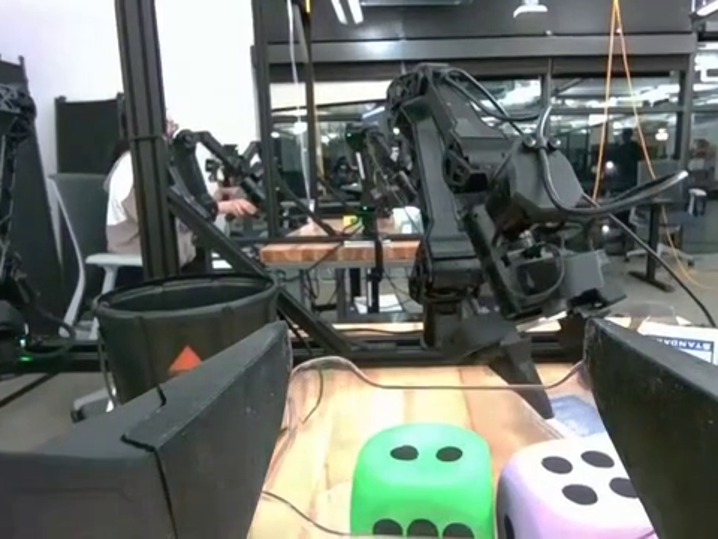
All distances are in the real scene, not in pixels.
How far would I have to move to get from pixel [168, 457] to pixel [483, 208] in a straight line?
Best guess: 16.6 inches.

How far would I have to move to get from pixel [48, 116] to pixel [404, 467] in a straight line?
Best guess: 169.6 inches.

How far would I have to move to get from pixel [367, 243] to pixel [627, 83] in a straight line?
Best guess: 128.6 inches.

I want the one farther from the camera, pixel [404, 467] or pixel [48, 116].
The more distant is pixel [48, 116].

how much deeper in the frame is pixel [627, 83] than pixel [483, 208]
Estimated 127.0 inches.

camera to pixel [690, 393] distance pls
Roughly 2.7 inches from the viewpoint.

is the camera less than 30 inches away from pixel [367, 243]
No

